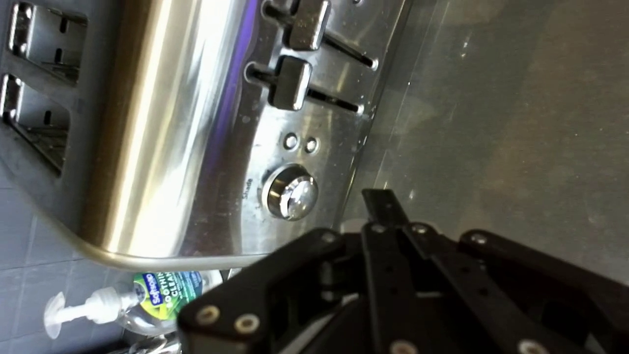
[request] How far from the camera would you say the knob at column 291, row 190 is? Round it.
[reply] 9 in
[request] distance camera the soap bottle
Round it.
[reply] 14 in
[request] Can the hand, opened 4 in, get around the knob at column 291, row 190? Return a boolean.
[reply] true
